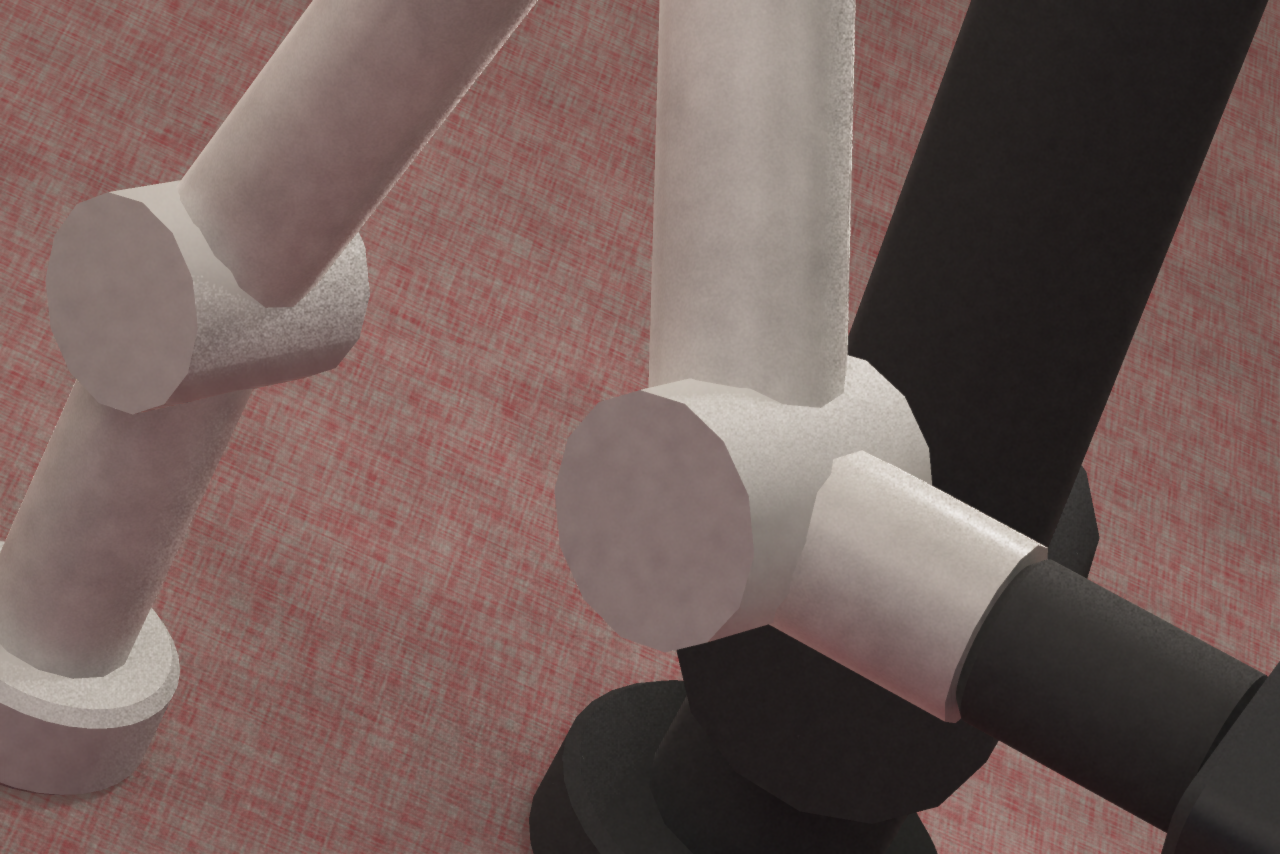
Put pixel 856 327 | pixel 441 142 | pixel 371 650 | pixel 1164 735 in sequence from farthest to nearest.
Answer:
pixel 441 142
pixel 371 650
pixel 856 327
pixel 1164 735

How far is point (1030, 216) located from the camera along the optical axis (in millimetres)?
1332

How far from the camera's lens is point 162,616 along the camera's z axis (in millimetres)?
1504

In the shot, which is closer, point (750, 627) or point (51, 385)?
point (750, 627)

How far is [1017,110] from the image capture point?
1321 millimetres

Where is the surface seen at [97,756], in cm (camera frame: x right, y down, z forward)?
(-16.0, 9.7, 140.5)

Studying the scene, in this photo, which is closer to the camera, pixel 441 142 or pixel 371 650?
pixel 371 650

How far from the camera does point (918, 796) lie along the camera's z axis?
55.24 inches

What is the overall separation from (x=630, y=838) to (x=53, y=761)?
0.180 m

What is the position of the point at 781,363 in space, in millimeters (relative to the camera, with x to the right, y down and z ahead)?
(33, -15, 1124)

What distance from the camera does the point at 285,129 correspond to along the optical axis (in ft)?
4.226

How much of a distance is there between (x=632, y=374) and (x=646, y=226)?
10.5 centimetres

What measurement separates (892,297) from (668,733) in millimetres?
186

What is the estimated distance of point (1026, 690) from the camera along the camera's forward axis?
43.19 inches

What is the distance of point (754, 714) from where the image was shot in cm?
141.1

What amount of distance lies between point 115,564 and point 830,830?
235 millimetres

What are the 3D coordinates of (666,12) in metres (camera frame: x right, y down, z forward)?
(0.006, -0.100, 1.151)

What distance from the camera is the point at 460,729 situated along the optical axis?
1.521 m

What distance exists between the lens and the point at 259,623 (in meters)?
1.522

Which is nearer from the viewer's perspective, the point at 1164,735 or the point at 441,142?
the point at 1164,735

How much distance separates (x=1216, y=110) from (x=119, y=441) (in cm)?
32.3

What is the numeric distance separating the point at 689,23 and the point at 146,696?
1.176 ft

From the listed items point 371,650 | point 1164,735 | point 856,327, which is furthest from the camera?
point 371,650
